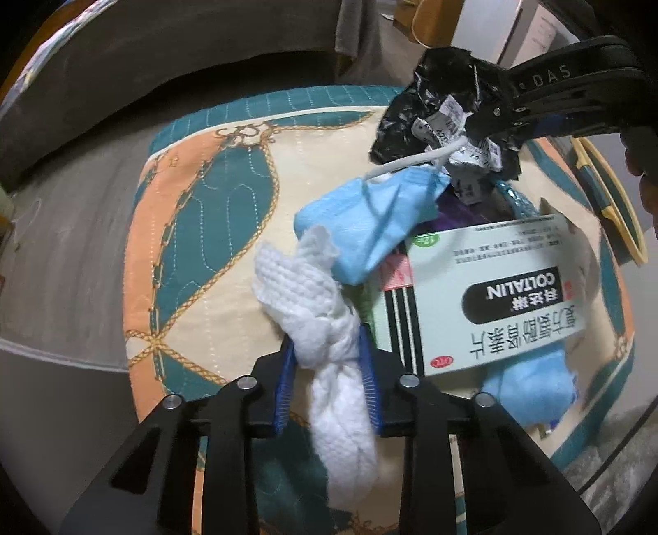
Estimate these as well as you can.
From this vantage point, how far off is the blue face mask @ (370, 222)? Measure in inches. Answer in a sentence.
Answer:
Relative to the camera, the blue face mask @ (370, 222) sits at a depth of 4.3 in.
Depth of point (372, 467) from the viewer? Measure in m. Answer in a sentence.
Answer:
Looking through the camera, point (372, 467) is about 0.090 m away.
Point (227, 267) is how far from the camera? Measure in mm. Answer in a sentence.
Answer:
From the lens, point (227, 267) is about 140 mm away.
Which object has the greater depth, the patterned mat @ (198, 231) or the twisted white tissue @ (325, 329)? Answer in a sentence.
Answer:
Given the patterned mat @ (198, 231) and the twisted white tissue @ (325, 329), the farther one from the lens is the patterned mat.
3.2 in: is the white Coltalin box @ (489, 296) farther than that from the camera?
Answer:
Yes.
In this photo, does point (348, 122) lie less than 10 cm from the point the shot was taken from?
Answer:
No.
